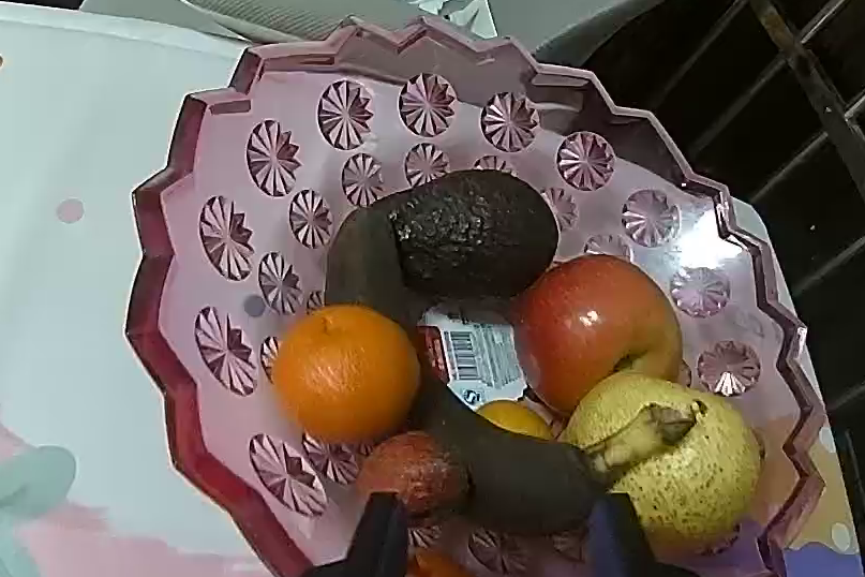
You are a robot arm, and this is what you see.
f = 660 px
If you tore the picture into two strips with a vertical tear separating the dark avocado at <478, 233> from the yellow pear, which strip would the dark avocado be on, the left or right strip? left
In pixel coordinates, is x of the dark avocado minus x of the orange at <346, 372> positive or negative? positive
A person faces the camera. To push the orange at <346, 372> toward the yellow pear, which way should they slide it, their right or left? left
Moving the red apple which way, right or left, would make it more off-centre in the picture? right
